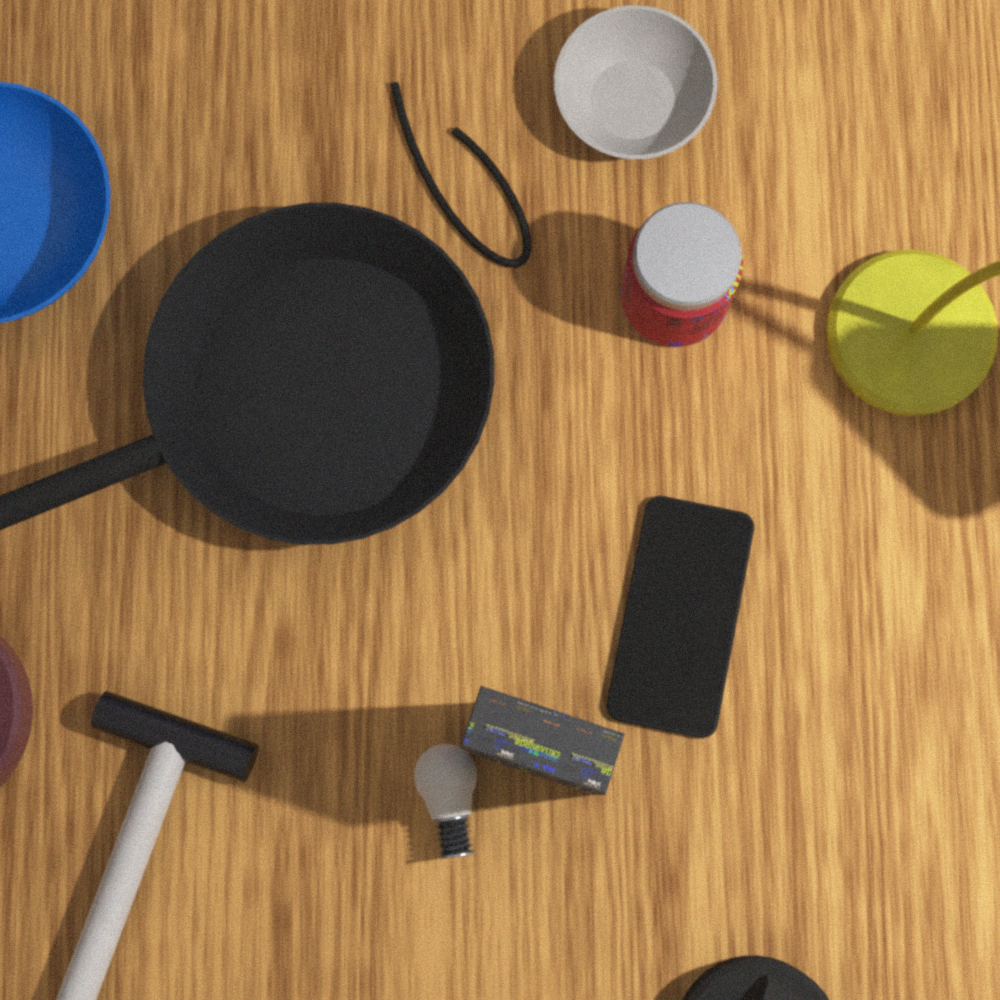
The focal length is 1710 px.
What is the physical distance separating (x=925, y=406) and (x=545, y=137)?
332mm

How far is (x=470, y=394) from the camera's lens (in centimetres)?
118.0

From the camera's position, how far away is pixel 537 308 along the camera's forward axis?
1213 millimetres

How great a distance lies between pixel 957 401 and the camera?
1.183 meters

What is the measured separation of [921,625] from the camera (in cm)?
117.1

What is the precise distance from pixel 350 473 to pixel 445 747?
0.204 metres

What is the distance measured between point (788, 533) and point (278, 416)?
0.365 metres

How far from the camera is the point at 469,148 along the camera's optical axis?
4.035 ft

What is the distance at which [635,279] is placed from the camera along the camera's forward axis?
3.706ft

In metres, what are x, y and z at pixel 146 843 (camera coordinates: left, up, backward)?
(0.234, -0.228, -1.131)

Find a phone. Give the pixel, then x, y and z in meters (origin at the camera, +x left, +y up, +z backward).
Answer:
(680,617), at (-0.123, -0.080, -1.166)

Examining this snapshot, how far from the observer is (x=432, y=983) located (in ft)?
3.722

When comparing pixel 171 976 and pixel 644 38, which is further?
pixel 644 38

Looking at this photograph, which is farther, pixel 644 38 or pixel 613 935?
pixel 644 38

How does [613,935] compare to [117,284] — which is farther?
[117,284]

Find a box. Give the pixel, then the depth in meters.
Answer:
(542, 741), 0.987 meters

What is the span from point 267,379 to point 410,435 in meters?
0.109

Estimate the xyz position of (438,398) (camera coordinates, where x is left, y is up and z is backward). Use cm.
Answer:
(4.3, 7.1, -119.9)

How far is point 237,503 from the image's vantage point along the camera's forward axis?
1167 mm
